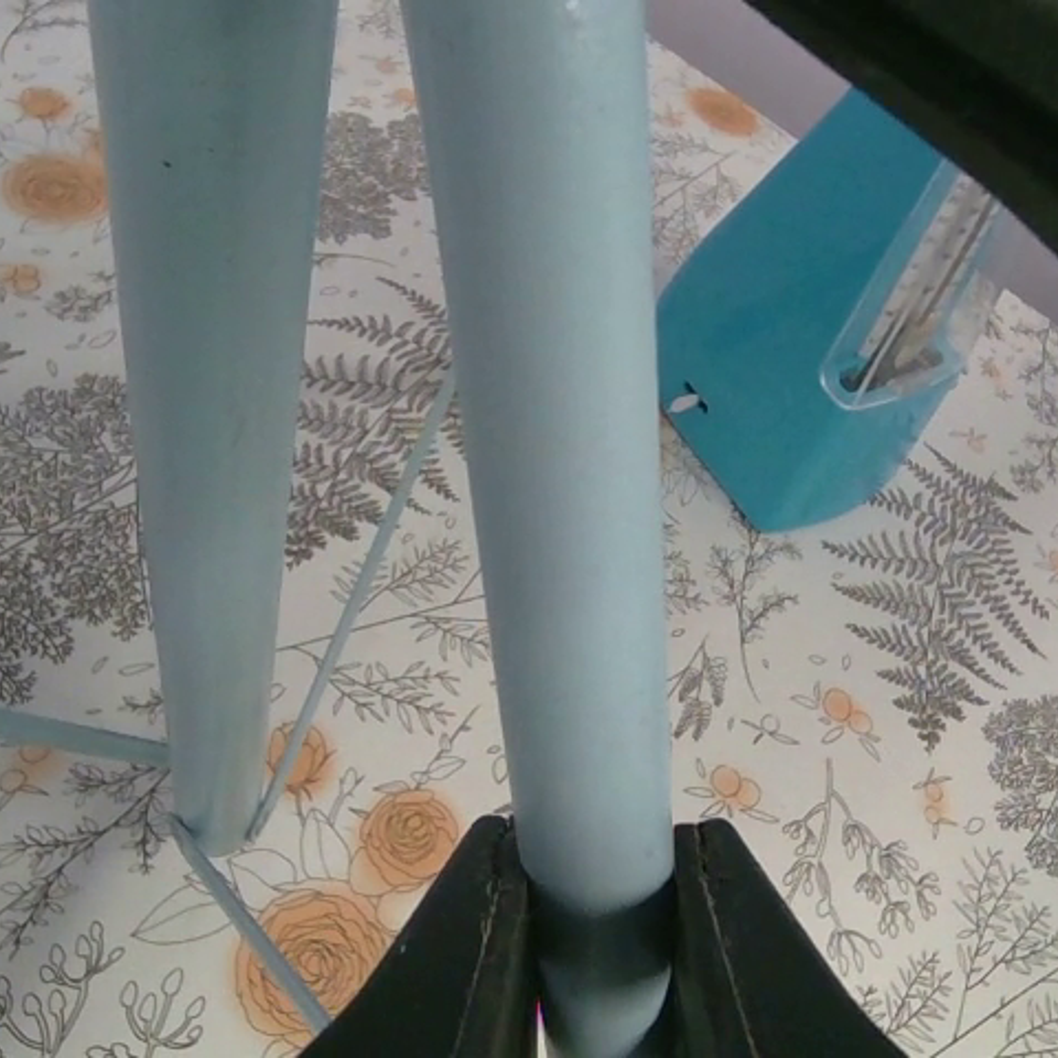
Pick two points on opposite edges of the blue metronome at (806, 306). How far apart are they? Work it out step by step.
Real size ~ 11.1 cm
Edges: (714, 230), (933, 411)
Apparent size = sqrt((933 - 714)**2 + (411 - 230)**2) = 284 px
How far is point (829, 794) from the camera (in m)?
0.319
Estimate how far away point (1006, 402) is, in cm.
48.2
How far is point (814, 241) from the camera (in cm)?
32.4
